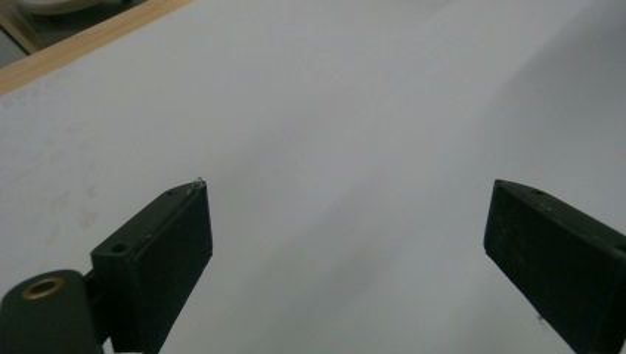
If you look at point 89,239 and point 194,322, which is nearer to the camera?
point 194,322

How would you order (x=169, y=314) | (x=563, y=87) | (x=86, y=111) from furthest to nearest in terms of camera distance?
(x=86, y=111) → (x=563, y=87) → (x=169, y=314)

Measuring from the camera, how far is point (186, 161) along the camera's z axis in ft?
0.75

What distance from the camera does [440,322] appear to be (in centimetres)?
15.9

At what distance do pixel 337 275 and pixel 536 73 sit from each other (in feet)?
0.71

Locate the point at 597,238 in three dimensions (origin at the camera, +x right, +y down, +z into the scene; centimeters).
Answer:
(5.7, 1.2, 6.4)

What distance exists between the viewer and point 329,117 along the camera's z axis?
23.8cm

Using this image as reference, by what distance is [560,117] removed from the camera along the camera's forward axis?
219 mm

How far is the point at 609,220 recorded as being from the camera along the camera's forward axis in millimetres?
178

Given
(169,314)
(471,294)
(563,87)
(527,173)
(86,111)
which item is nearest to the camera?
(169,314)

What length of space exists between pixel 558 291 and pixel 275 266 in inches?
5.36

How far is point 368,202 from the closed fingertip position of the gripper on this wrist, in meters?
0.09

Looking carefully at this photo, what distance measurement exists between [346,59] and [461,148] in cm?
12.1

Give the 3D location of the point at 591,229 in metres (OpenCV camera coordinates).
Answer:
(0.059, 0.011, 0.068)

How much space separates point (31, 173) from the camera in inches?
9.22

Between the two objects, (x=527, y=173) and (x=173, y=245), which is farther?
(x=527, y=173)

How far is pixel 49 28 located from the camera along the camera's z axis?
1459 mm

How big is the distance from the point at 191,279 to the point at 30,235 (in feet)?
0.64

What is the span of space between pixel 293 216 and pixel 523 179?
0.472 ft

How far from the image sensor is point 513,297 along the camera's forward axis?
162 millimetres

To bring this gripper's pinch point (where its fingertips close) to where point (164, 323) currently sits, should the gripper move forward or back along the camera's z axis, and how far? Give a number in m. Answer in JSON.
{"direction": "back", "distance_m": 0.041}

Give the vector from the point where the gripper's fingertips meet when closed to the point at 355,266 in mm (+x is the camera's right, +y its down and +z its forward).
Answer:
(13, 42, 64)

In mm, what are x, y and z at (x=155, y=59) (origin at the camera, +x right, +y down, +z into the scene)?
(-145, -108, 294)

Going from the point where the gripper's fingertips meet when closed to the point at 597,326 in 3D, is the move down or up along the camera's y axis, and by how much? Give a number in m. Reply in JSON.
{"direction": "down", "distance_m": 0.023}

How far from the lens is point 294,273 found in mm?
178

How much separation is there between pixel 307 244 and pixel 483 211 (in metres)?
0.10

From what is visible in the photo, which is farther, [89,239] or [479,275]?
[89,239]
